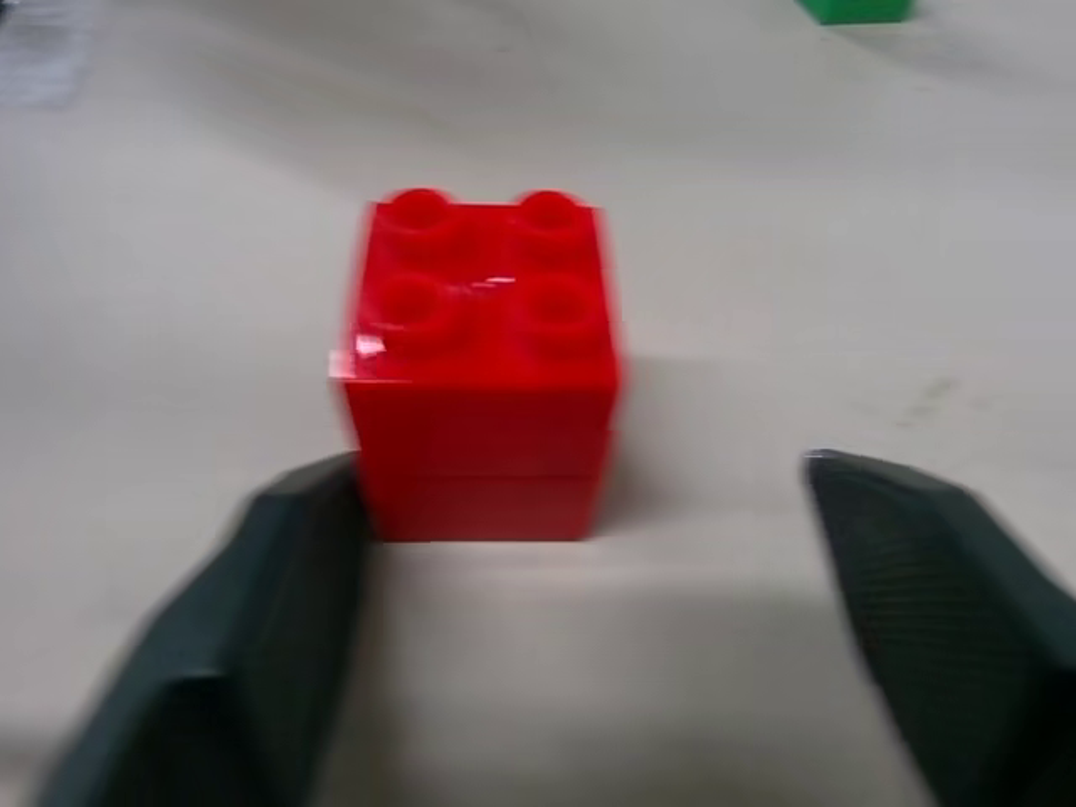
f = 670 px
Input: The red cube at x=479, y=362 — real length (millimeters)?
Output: About 46 millimeters
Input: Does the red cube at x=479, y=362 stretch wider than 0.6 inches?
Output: Yes
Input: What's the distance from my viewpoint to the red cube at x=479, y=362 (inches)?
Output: About 2.9 inches
